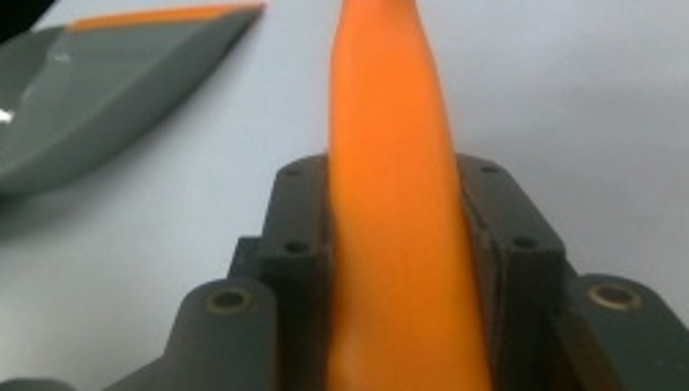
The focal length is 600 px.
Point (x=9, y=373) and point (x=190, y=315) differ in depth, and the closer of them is point (x=190, y=315).
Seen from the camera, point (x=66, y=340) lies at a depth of 212 millimeters.
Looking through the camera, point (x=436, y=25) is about 222 millimeters away.
